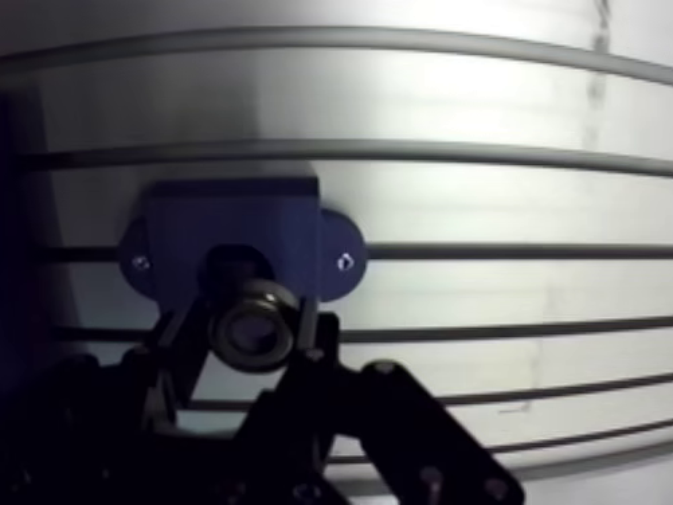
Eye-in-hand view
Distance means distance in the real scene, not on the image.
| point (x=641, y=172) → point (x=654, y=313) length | 9.6 cm |
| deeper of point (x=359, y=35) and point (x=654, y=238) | Point (x=654, y=238) |
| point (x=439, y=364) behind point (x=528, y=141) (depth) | 5.6 cm |
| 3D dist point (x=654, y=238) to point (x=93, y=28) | 30.6 cm |
